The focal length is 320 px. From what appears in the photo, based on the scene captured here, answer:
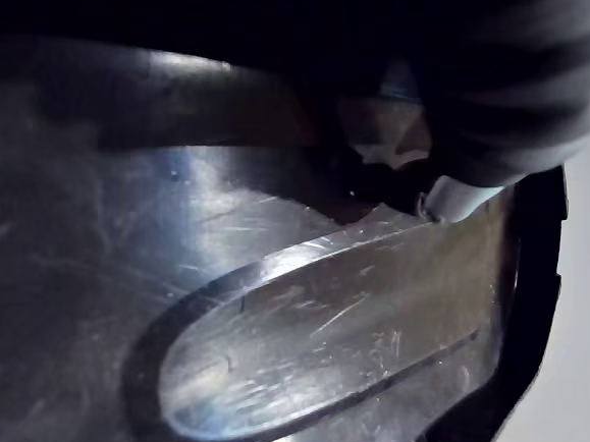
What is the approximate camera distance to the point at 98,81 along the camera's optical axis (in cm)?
7.3

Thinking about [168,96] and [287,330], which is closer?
[168,96]

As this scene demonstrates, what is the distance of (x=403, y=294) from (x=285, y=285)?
0.070 meters

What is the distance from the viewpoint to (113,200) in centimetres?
7.8

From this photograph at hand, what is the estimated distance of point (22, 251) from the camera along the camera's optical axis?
68mm

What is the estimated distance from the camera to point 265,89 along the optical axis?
9.9 cm

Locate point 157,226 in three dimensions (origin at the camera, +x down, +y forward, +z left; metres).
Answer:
(0.002, 0.085, 0.036)

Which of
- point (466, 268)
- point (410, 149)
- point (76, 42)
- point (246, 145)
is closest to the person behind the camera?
point (76, 42)

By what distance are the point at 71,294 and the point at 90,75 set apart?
49 mm

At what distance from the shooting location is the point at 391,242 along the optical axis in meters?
0.144

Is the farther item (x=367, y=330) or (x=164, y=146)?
(x=367, y=330)

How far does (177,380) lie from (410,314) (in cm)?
11.2

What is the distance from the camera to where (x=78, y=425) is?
3.14 inches

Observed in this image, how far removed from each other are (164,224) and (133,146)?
0.067 ft

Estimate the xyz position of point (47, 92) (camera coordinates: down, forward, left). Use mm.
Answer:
(-25, 65, 48)

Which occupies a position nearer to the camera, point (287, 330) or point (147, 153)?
point (147, 153)

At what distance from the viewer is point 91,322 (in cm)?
7.8

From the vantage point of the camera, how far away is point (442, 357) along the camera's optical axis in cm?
17.5

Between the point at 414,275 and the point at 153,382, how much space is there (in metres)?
0.121

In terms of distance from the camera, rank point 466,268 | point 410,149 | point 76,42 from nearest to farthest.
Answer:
point 76,42 < point 410,149 < point 466,268

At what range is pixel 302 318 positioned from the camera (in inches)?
4.58

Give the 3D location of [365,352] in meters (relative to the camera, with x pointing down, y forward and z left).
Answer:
(0.060, 0.140, -0.032)

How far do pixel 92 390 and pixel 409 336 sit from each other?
0.443ft
